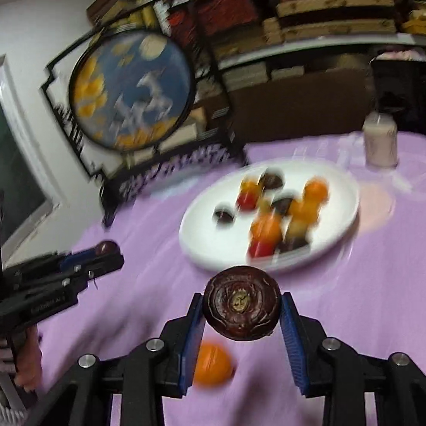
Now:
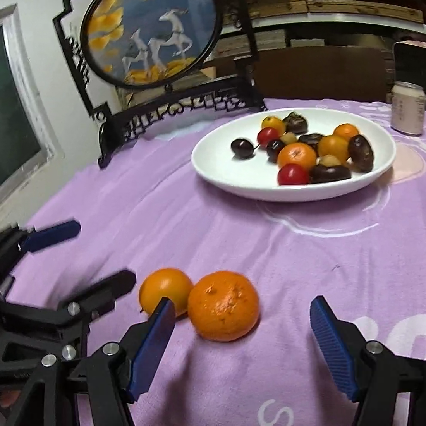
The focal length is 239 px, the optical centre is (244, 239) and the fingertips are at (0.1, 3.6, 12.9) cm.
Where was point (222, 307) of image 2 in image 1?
[205, 367]
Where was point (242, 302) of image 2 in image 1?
[217, 365]
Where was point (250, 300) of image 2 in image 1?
[224, 363]
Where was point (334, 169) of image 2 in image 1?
[300, 236]
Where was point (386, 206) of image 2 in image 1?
[348, 262]
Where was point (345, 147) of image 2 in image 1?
[310, 211]
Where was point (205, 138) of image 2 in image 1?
[191, 207]
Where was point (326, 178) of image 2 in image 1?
[293, 246]
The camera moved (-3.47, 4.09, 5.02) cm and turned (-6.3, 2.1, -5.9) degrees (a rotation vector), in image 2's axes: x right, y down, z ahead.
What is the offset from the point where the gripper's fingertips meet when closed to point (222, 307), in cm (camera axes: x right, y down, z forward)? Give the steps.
Same point in image 1: (205, 367)
Lens distortion: too large to triangulate
Estimated depth ≈ 13.1 cm
Right of the camera = (x - centre x) · depth / focal length = (222 - 244) · 13.1 / 239 = -1.2 cm
Down from the camera = (y - centre y) · depth / focal length = (307 - 239) · 13.1 / 239 = 3.7 cm
Offset = (right, down, depth) - fingertips = (-1.2, 3.7, 13.1) - (0.1, 3.6, 12.9) = (-1.3, 0.1, 0.2) cm
Is that point where the fingertips would close? yes
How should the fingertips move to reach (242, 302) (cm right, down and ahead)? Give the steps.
Same point in image 1: (217, 365)
Lens distortion: too large to triangulate
Estimated depth ≈ 13.3 cm
Right of the camera = (x - centre x) · depth / focal length = (242 - 244) · 13.3 / 239 = -0.1 cm
Down from the camera = (y - centre y) · depth / focal length = (302 - 239) · 13.3 / 239 = 3.5 cm
Offset = (right, down, depth) - fingertips = (-0.1, 3.5, 13.3) - (0.1, 3.6, 12.9) = (-0.2, -0.1, 0.4) cm
Is that point where the fingertips would close? yes
